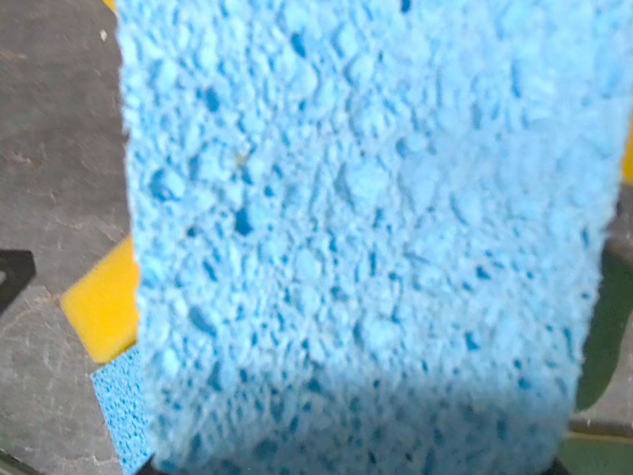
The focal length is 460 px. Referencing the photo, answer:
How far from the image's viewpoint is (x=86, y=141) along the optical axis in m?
0.488

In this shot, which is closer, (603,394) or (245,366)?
(245,366)

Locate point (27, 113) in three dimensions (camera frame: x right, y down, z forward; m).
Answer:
(-0.308, -0.127, 0.512)

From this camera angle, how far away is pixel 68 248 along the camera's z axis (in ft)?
1.536

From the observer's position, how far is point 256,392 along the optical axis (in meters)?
0.079

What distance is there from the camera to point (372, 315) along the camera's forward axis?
0.073 meters

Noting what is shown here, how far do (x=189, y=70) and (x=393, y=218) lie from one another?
3.5 cm

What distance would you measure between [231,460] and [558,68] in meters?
0.078

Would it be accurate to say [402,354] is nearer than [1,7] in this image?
Yes

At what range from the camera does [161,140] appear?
6.7 centimetres

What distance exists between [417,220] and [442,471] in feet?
0.138

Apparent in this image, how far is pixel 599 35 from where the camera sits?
0.188ft

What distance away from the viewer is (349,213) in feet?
0.223

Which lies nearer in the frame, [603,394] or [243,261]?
[243,261]

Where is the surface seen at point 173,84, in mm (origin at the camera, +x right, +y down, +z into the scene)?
(-20, -20, 64)

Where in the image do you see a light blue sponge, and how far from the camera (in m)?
(364, 179), 0.066 m

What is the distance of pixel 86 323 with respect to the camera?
1.372ft

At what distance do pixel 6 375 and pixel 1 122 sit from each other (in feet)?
0.810
